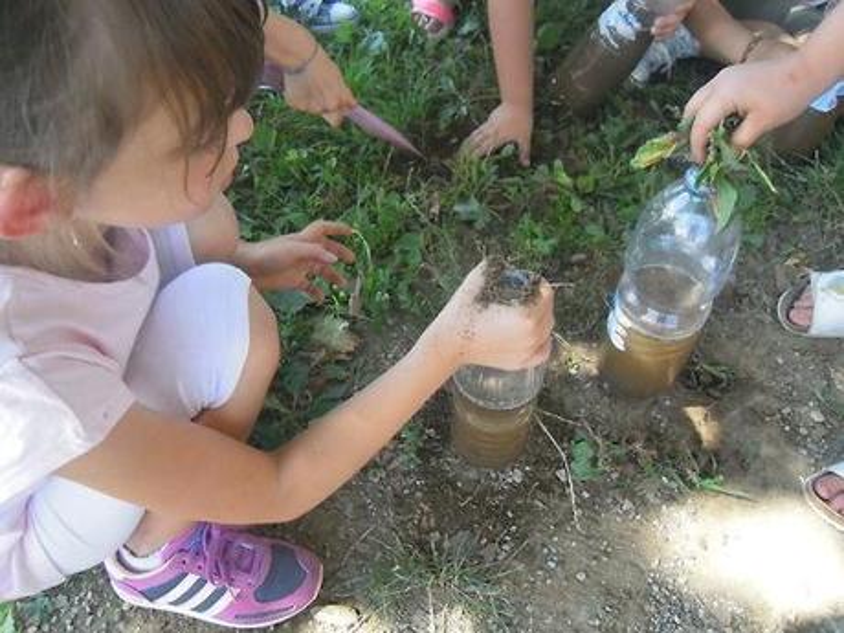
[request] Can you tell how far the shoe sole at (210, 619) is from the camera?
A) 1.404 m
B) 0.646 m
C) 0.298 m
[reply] A
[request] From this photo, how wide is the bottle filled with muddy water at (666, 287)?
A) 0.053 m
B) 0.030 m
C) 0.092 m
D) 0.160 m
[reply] C
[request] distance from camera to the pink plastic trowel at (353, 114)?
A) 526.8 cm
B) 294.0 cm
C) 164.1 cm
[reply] C
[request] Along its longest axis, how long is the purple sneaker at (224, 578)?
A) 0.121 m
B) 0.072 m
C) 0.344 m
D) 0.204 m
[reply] D
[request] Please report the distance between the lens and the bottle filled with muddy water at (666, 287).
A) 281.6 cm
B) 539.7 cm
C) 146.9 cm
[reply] C
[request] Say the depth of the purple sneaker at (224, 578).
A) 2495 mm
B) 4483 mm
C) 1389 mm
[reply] C
